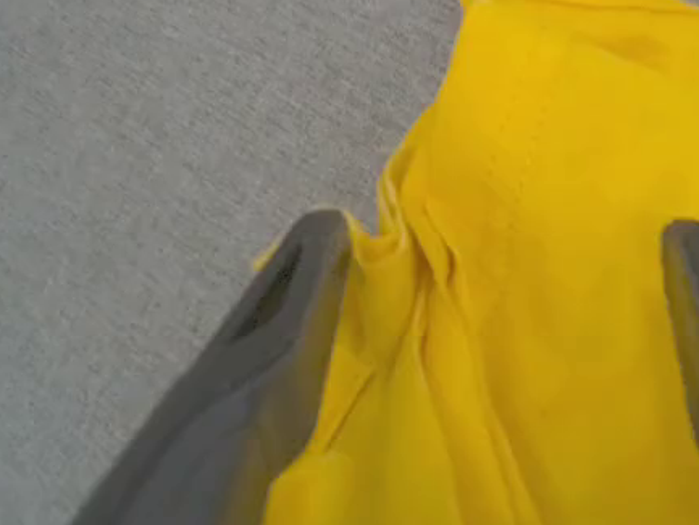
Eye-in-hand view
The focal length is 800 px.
Roughly how far is pixel <402, 29> from pixel <652, 29> in the actual scene? (Unit: centimeters) Use a full sentence.
The real-world distance between pixel <402, 29> and pixel <652, 29> is approximately 5.5 centimetres.
Pixel <89, 399> is how far from the camera? (Unit: centimeters) Use a full sentence.
Pixel <89, 399> lies at roughly 19.3 centimetres from the camera.
Kindly provide the distance between pixel <57, 217> and pixel <339, 31>. (Unit: centimeters) Use a full sentence.
The segment joining pixel <57, 217> and pixel <339, 31> has a length of 8.5 centimetres.
Is distance camera to pixel <57, 217> smaller than 46 centimetres? Reply YES or NO.
YES
For pixel <54, 373> and pixel <652, 29>, which is farther from the camera? Use a full sentence.
When pixel <54, 373> and pixel <652, 29> are compared by camera distance, the farther is pixel <54, 373>.
Is it more than 24 centimetres from the camera to pixel <485, 151>? Reply YES or NO.
NO
How far away from the viewer does pixel <402, 29> sit? (Unit: centimeters) Use a full sentence.
Along the camera's viewing axis, pixel <402, 29> is 16.7 centimetres out.
Pixel <339, 31> — depth? (Unit: centimeters) Use a full sentence.
Pixel <339, 31> is at a depth of 17.5 centimetres.
